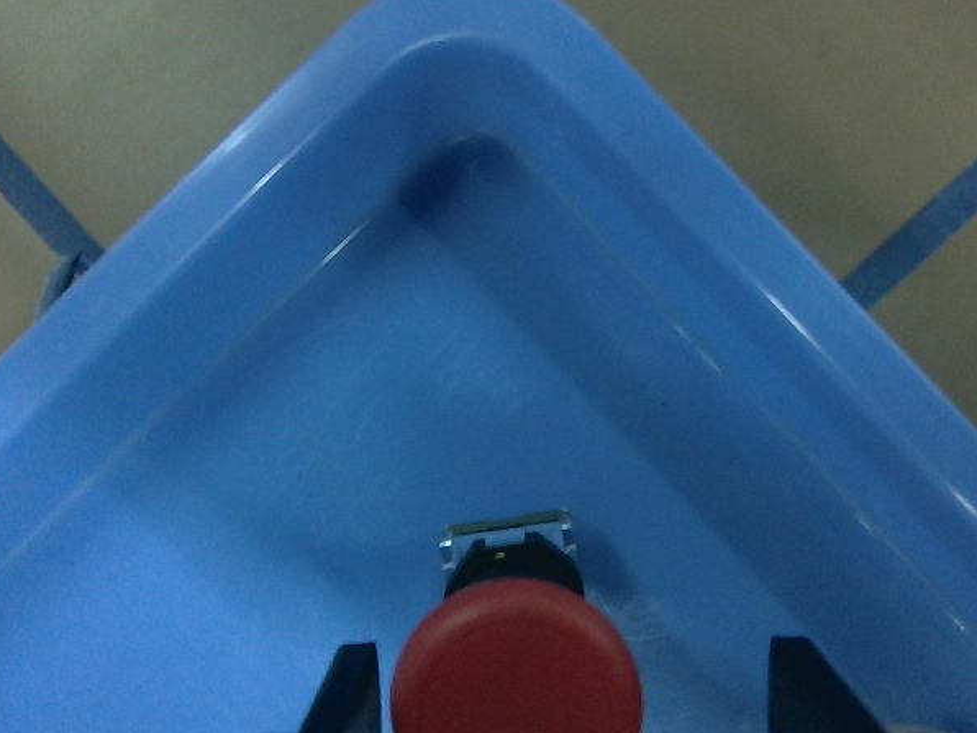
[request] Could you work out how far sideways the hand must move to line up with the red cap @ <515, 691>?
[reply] About 1.1cm to the left.
